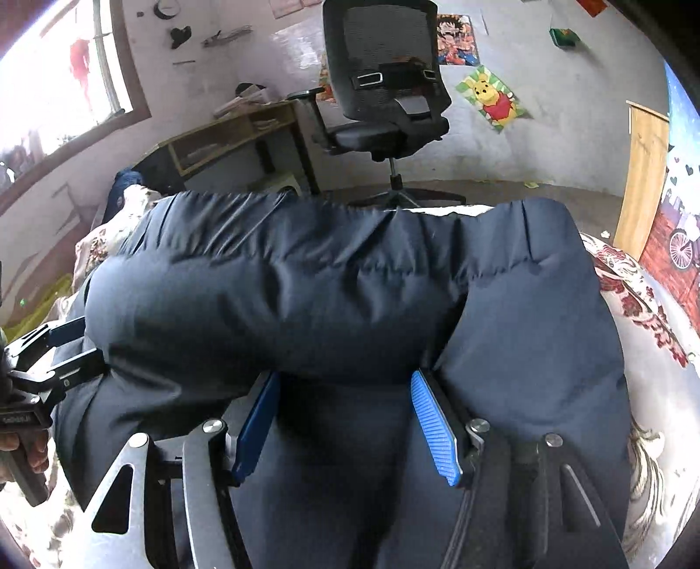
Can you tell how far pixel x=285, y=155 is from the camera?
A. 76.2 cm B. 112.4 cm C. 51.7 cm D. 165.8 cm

D

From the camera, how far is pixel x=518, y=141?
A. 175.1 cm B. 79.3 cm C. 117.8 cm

C

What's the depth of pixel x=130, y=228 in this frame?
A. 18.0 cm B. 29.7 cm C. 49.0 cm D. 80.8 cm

C

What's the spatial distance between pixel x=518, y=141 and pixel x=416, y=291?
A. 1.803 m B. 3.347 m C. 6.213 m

A

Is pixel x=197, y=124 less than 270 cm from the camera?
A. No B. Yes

B

